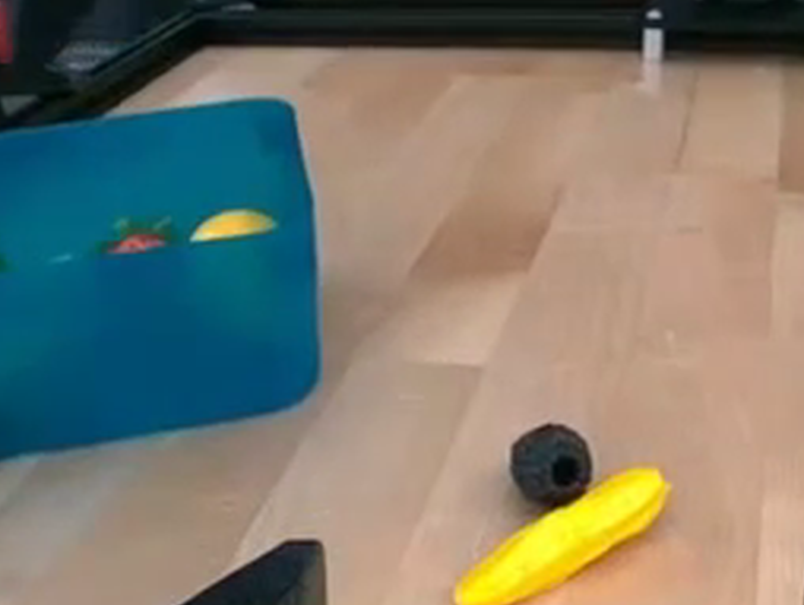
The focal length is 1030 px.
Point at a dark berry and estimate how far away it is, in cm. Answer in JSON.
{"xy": [549, 457], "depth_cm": 27.7}
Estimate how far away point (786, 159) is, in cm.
47.5
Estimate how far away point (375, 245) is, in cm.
43.3
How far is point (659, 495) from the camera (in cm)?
27.1
